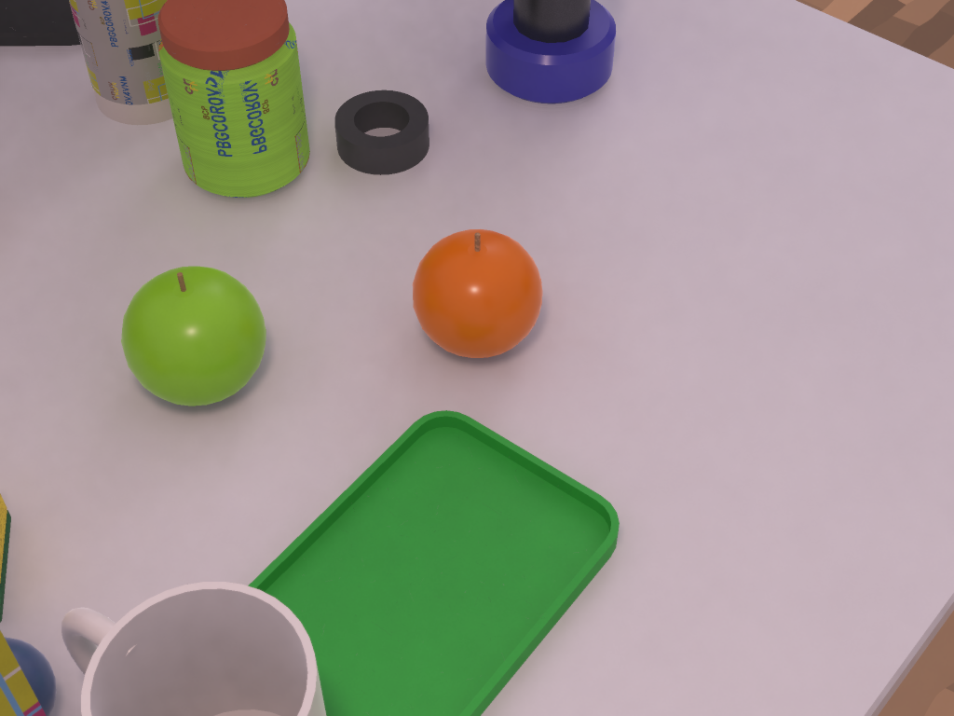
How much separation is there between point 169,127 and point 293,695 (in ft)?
1.313

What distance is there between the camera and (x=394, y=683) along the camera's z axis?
534 mm

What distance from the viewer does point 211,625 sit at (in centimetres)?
47.5

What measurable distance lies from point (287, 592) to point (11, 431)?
0.550 feet

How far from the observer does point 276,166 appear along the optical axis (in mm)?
721

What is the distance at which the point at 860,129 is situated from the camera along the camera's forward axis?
0.777 meters

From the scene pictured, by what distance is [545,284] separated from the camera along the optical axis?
69.1 centimetres

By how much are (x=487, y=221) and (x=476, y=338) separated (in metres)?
0.121

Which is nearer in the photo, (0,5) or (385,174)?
(385,174)

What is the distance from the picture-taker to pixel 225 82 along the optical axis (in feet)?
2.201

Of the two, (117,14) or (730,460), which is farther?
(117,14)

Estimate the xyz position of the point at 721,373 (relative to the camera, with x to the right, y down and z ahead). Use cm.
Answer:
(12.1, 0.8, 65.0)

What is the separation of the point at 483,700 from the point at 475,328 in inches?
7.04

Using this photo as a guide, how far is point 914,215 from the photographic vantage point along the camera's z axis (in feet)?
2.384

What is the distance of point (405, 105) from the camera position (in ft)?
2.497

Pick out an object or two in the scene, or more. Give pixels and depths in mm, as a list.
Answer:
- mug (196,656): 489 mm
- tray (440,571): 570 mm

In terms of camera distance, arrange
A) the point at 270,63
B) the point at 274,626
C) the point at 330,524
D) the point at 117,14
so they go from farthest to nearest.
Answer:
the point at 117,14 → the point at 270,63 → the point at 330,524 → the point at 274,626

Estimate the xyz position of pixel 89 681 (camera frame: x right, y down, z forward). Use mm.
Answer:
(-128, 107, 434)
